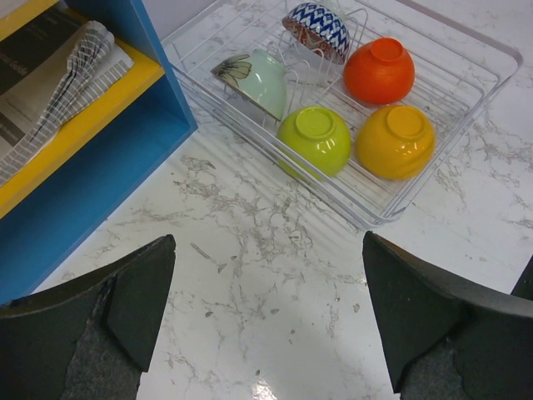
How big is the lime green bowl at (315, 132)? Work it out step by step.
Physical size ≈ 9.9 cm
Edges: (290, 113), (348, 157)
Size in the image = √((348 - 290)² + (157 - 113)²) = 73 px
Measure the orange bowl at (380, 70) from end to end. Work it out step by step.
Physical size ≈ 9.9 cm
Edges: (360, 47), (399, 99)
Size in the image = √((399 - 360)² + (99 - 47)²) = 65 px
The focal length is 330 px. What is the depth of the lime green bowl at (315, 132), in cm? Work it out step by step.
Distance from the camera = focal length × physical size / size in the image = 330 × 9.9 / 73 = 44.8 cm
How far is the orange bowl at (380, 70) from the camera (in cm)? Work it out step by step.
Distance from the camera = focal length × physical size / size in the image = 330 × 9.9 / 65 = 50.3 cm
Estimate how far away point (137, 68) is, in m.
0.406
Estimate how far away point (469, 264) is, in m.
0.426
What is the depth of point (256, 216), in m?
0.471
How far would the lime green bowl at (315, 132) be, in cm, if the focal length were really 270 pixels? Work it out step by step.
Distance from the camera = focal length × physical size / size in the image = 270 × 9.9 / 73 = 36.6 cm
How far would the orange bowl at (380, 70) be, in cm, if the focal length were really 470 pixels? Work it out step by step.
Distance from the camera = focal length × physical size / size in the image = 470 × 9.9 / 65 = 71.6 cm
